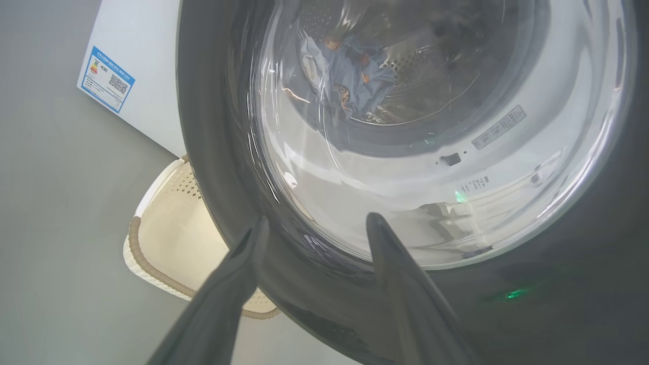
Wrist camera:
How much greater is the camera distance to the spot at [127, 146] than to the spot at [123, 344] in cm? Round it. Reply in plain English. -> About 10 cm.
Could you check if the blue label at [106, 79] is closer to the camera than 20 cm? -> no
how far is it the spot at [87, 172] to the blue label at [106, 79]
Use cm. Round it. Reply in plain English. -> Roughly 16 cm.
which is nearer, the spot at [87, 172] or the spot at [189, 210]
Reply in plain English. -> The spot at [87, 172], it seems.
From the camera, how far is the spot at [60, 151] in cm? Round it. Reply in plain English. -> Around 37 cm.
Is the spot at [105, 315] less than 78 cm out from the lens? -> yes
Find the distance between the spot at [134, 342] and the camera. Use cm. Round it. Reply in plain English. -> It's 37 cm away.
